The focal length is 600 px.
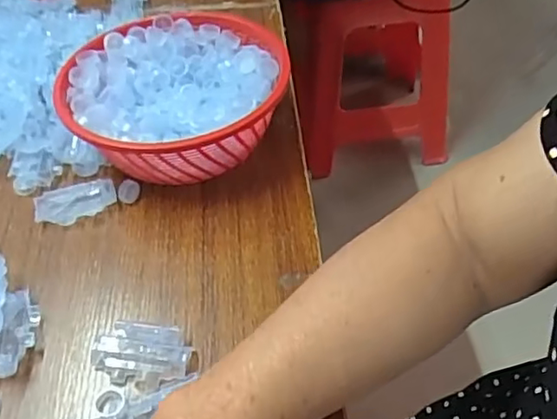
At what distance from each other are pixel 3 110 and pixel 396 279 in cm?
43.3

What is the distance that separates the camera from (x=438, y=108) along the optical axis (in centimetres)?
146.4

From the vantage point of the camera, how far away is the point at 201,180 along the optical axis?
534mm

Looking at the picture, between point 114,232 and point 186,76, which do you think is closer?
point 114,232

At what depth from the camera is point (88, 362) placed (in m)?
0.432

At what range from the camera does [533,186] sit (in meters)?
0.318

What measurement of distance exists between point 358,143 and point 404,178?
0.198 metres

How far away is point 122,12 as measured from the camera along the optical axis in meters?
0.708

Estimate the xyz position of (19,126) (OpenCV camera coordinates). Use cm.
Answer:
(-24.5, -7.9, 57.4)

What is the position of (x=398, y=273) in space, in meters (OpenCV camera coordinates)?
(0.070, 0.037, 0.349)

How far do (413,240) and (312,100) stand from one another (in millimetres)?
1035

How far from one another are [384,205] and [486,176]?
129.4cm

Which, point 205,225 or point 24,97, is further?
point 24,97

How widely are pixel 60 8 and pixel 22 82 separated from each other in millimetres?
204

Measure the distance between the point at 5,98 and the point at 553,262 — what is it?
1.662 feet

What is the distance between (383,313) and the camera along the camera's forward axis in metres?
0.344

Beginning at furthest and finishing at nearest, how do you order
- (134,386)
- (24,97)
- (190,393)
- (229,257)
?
(24,97), (229,257), (134,386), (190,393)

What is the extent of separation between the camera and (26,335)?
0.438 meters

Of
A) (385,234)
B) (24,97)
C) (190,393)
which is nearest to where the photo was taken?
(190,393)

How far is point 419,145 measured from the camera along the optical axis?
1531mm

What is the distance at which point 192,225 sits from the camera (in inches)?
20.23

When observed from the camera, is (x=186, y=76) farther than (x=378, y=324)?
Yes

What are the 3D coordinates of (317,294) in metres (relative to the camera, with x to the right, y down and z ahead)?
(0.023, 0.050, 0.354)
